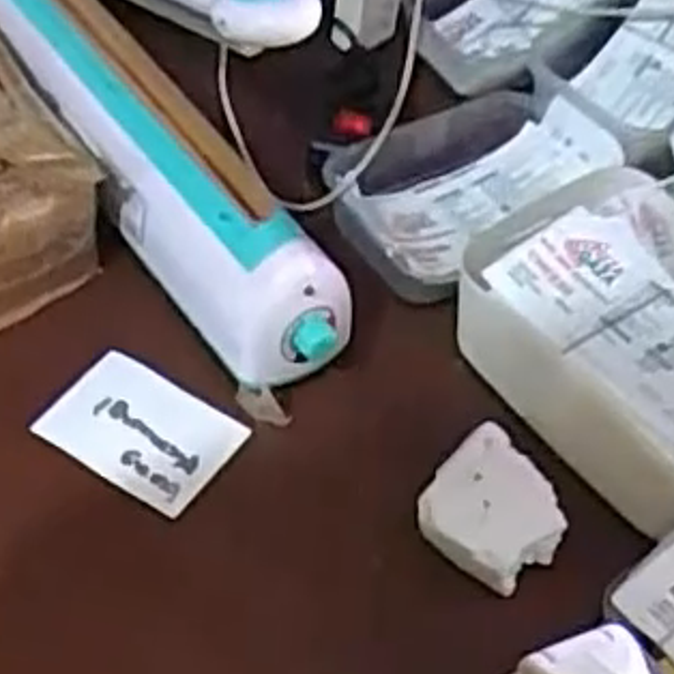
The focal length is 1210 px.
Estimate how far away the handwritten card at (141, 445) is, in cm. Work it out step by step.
Opposite edges: (67, 388), (217, 476)
Actual span ≈ 9.9 cm
Span in pixels = √((217 − 67)² + (476 − 388)²) = 174 px
Depth = focal length × actual span ÷ span in pixels = 1210 × 9.9 ÷ 174 = 68.8 cm
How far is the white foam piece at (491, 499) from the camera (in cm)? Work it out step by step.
Opposite edges: (444, 460), (549, 565)
Actual span ≈ 7.7 cm
Span in pixels = √((549 − 444)² + (565 − 460)²) = 148 px
Depth = focal length × actual span ÷ span in pixels = 1210 × 7.7 ÷ 148 = 63.0 cm
